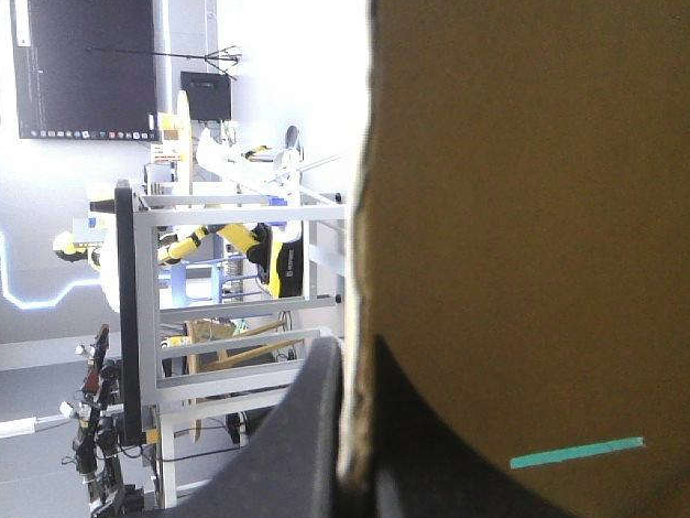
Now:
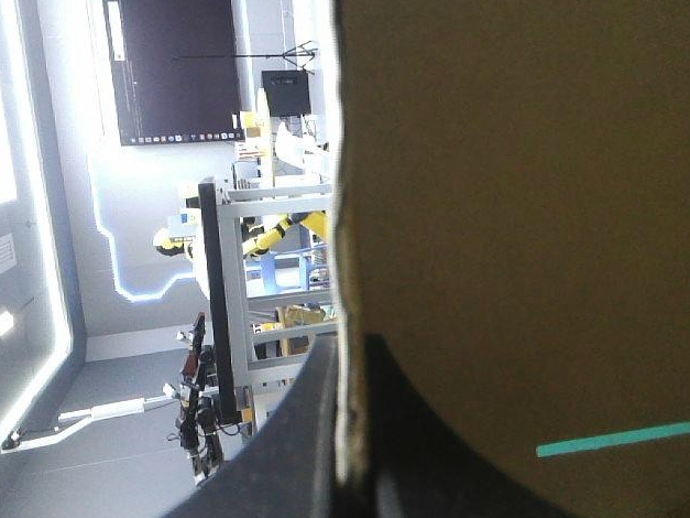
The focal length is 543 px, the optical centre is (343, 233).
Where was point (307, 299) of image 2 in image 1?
[218, 312]
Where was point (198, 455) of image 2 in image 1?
[95, 480]
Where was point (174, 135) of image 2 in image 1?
[81, 130]
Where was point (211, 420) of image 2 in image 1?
[112, 441]
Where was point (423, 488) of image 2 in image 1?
on the gripper
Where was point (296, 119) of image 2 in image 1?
[215, 124]
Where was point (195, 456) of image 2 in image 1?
[91, 481]
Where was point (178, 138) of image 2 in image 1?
[85, 134]
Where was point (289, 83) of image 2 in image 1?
[210, 86]
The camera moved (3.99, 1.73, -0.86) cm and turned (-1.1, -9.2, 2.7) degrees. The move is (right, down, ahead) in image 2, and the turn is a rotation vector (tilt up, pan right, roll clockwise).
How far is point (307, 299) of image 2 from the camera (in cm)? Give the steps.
Match in image 1: (218, 312)
Lens distortion: small
Corrected for the turn = (218, 312) rotated by (1.1, 9.2, -2.7) degrees = (311, 303)
Disparity in x = 311 - 307 = 4 px, too small to triangulate
Depth by eye ~ 331.7 cm
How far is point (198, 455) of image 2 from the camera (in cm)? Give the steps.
Match in image 1: (95, 480)
Lens distortion: small
Corrected for the turn = (95, 480) rotated by (1.1, 9.2, -2.7) degrees = (206, 463)
Disparity in x = 206 - 198 = 8 px, too small to triangulate
Depth by eye ~ 205.6 cm
